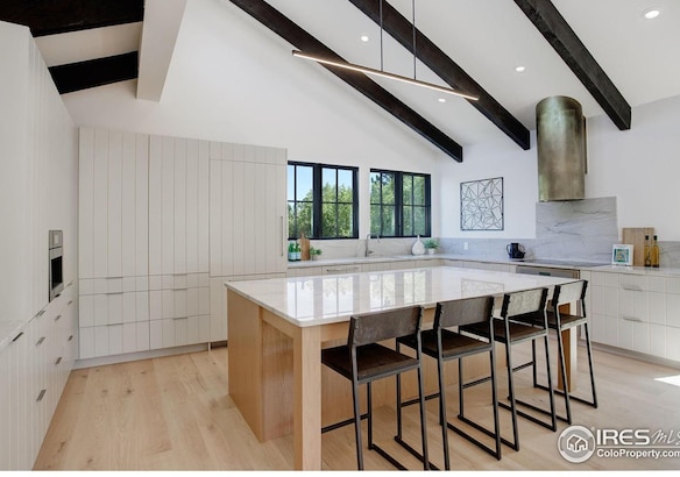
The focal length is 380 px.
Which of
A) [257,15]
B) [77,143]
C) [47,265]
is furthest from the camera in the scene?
[257,15]

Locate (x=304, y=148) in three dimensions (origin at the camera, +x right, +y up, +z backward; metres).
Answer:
(-0.50, 1.26, -5.28)

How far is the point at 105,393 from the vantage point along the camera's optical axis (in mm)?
2990

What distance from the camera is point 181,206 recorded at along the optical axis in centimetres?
388

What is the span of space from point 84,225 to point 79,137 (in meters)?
0.81

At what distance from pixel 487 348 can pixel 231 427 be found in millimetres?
1723

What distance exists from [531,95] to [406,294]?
3.52 m

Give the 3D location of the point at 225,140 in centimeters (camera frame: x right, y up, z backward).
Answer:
(-143, 122, -468)

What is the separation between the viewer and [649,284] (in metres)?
3.71

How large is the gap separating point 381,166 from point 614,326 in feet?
11.8

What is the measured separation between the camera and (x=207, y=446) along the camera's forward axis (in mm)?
2294

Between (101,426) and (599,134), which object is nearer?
(101,426)

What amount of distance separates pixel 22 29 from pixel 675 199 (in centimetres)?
555

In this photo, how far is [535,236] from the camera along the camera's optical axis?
5.29 metres

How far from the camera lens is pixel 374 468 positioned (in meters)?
2.11

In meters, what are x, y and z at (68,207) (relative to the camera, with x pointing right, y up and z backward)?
(-2.27, 0.26, -3.10)

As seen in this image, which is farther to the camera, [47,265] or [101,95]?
[101,95]

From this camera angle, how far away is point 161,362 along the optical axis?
373 cm

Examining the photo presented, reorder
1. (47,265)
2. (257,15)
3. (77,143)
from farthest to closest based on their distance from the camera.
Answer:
(257,15), (77,143), (47,265)

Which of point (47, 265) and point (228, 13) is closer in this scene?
point (47, 265)

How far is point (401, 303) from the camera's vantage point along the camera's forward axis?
2.21 meters

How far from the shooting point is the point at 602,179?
4.58 meters

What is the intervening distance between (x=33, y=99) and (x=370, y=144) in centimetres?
449
